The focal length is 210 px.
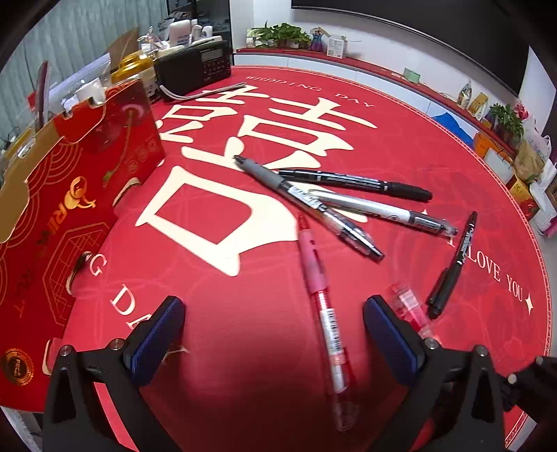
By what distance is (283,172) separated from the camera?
0.17 meters

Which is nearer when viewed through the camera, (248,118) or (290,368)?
(290,368)

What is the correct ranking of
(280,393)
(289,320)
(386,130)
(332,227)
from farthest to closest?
(386,130), (332,227), (289,320), (280,393)

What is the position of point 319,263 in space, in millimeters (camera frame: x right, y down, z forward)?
(26, 15, 120)

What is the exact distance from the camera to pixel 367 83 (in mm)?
1104

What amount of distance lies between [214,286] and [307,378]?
0.07 meters

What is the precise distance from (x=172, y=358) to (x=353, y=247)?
13.1 centimetres

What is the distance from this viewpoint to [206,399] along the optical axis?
85 mm

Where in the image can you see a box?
(70, 223)

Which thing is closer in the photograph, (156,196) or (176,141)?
(156,196)

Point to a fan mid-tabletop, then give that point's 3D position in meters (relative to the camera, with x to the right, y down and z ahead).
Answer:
(400, 146), at (0.154, -0.110, 0.208)

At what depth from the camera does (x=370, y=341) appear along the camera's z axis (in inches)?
4.00

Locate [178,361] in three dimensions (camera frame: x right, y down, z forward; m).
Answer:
(-0.053, 0.069, 0.096)

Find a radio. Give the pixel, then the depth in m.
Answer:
(193, 66), 0.271 m

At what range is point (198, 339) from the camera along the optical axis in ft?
0.34

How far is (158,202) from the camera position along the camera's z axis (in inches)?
6.20

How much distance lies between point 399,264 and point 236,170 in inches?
5.83

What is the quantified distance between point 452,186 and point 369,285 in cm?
17.8

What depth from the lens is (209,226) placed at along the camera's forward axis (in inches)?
5.67

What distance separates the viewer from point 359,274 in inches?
4.89

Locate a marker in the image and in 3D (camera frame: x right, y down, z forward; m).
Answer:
(453, 268), at (0.133, 0.023, 0.115)
